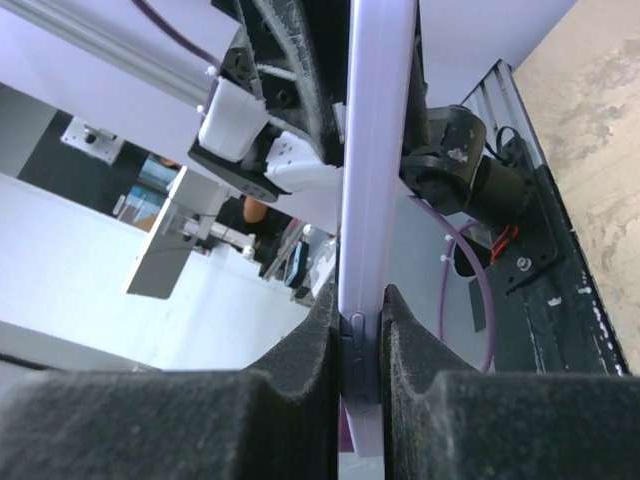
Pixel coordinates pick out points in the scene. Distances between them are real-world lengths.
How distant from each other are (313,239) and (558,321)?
1.025m

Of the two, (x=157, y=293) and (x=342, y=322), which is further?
(x=157, y=293)

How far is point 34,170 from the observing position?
109.3cm

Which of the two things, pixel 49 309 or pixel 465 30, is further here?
pixel 49 309

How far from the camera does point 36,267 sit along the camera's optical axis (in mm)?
2536

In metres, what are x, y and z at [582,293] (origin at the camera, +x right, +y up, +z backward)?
(0.213, -0.044, -0.330)

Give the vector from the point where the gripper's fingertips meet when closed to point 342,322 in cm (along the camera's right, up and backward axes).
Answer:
(-0.9, -0.3, 4.2)

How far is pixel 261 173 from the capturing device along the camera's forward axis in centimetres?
54.8

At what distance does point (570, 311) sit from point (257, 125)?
0.339m

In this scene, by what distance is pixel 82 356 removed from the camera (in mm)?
2466

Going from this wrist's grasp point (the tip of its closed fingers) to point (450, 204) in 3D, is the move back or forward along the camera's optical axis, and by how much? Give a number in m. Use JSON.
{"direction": "forward", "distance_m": 0.262}

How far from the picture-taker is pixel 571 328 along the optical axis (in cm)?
32.5

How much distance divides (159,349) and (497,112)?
242.4 centimetres

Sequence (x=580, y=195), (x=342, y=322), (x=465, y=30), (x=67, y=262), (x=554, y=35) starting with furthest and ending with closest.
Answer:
(x=67, y=262) → (x=465, y=30) → (x=554, y=35) → (x=580, y=195) → (x=342, y=322)

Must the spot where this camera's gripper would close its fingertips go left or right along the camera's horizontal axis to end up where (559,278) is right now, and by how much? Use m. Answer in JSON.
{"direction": "right", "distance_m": 0.194}

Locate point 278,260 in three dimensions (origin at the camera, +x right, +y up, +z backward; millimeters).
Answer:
(-152, -79, -1678)

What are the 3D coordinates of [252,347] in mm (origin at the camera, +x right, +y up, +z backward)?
(-415, -676, -2774)

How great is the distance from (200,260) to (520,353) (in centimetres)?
274.7

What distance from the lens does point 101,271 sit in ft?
8.736

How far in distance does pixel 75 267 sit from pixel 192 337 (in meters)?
0.762

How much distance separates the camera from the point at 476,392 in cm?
3.2

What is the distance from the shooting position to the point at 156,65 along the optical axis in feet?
2.310

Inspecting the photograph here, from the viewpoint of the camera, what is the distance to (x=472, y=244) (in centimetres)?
48.8

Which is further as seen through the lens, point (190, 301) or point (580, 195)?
point (190, 301)

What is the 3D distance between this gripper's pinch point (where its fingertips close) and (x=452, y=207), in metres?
0.294

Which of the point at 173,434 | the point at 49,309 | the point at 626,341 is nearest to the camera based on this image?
the point at 173,434

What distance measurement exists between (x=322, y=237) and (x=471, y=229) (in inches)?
30.11
